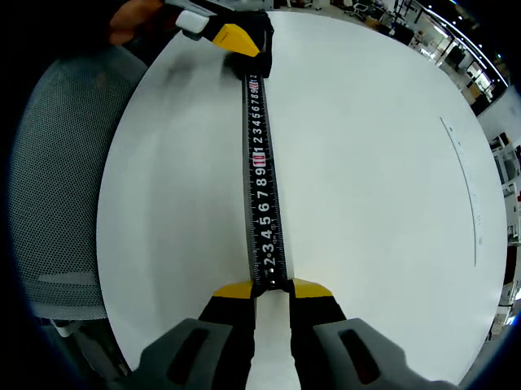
**Report the depth value at the tape measure at pixel column 263, row 213. Answer in inches. Leave out the unit.**
5.1

**For a 0.5 in opening, is the tape measure at pixel column 263, row 213 narrow enough? Answer yes or no.**
no

